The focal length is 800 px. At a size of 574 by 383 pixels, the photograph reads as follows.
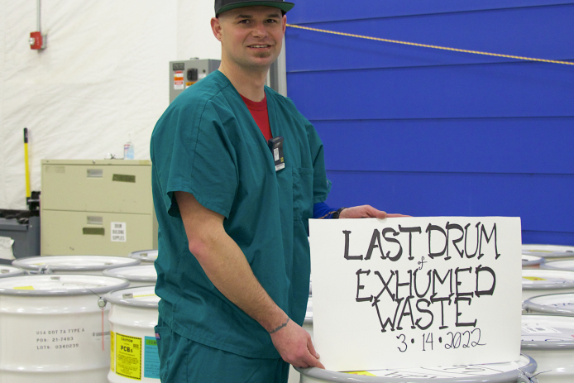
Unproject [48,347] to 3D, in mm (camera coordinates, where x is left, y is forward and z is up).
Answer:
(795, 2730, -522)

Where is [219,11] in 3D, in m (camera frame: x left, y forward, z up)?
(0.14, 1.73, 0.39)

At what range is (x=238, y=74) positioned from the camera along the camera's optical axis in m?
1.74

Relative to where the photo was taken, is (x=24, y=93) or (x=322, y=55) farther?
(x=24, y=93)

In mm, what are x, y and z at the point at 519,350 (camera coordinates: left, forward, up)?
(-512, 1750, -349)

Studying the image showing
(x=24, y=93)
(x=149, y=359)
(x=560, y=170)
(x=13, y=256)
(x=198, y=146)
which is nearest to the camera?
(x=198, y=146)

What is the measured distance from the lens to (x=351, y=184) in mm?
4625

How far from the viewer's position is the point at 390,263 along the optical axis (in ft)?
5.39

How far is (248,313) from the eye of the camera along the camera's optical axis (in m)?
1.59

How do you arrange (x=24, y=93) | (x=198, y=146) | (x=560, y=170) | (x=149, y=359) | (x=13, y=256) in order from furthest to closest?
1. (x=24, y=93)
2. (x=13, y=256)
3. (x=560, y=170)
4. (x=149, y=359)
5. (x=198, y=146)

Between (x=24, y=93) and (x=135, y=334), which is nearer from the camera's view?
(x=135, y=334)

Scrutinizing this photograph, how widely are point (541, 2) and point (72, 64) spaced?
3.66 meters

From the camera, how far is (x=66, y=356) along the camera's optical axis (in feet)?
8.99

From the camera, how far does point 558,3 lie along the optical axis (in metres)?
4.01

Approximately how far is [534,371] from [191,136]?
852 millimetres

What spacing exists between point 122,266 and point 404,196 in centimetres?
174

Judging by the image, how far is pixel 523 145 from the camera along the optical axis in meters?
4.13

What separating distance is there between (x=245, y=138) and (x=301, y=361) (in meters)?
0.46

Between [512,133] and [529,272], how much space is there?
51.9 inches

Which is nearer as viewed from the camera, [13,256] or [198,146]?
[198,146]

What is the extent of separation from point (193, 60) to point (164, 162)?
3.36 metres

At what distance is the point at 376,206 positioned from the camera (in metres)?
4.54

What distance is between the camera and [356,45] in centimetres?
458
